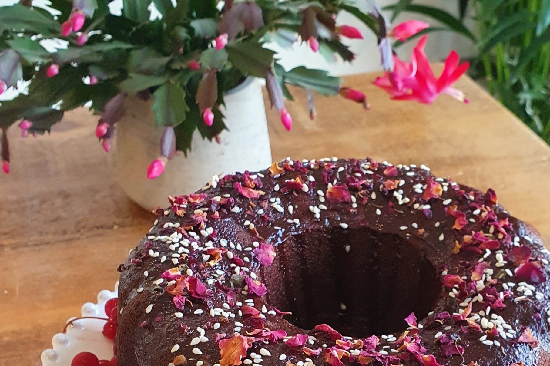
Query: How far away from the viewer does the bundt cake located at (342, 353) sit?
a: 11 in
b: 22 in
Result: b
